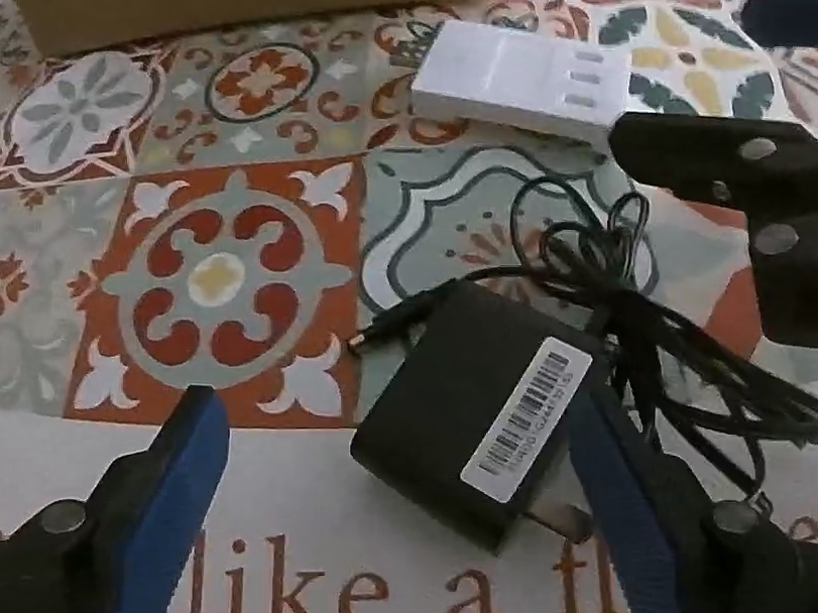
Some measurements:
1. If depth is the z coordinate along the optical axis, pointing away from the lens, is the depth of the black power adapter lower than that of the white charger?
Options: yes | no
yes
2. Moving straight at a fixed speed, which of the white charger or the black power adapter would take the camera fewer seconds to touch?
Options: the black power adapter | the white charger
the black power adapter
